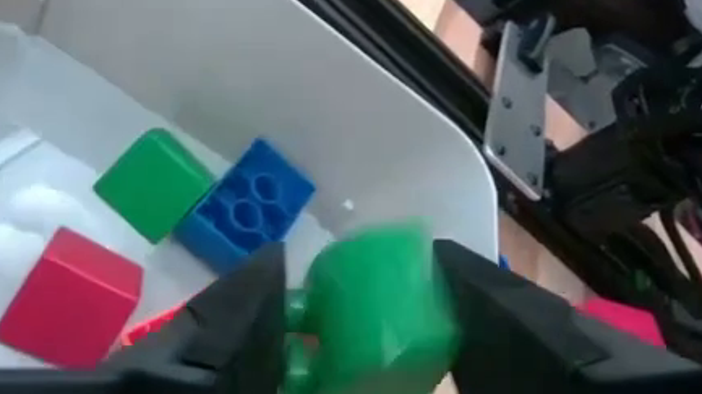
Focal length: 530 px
If the arm must stay on the far side of the red block at pixel (70, 295) from the blue block at pixel (250, 203), which side of the red block at pixel (70, 295) should it be on, left or right?
Answer: Left.
In a depth map coloured red for near and blue for far, would the green block at pixel (372, 315) be redder than the blue block at pixel (250, 203)?
Answer: Yes.
In the camera's image, would moving the green block at pixel (372, 315) straight to the left head it toward the red block at pixel (70, 295)?
Answer: Yes.
Which way should a wrist camera swing, left or right, to re-center its view from the green block at pixel (372, 315) to the blue block at pixel (250, 203)?
Answer: Left.
If the camera focused exactly on the blue block at pixel (250, 203), would the green block at pixel (372, 315) be blurred because it lies in front of the focus or behind the focus?
Answer: In front of the focus.
If the image is covered over from the top downward, is the red block at pixel (70, 295) hidden before the blue block at pixel (250, 203)?
Answer: No.
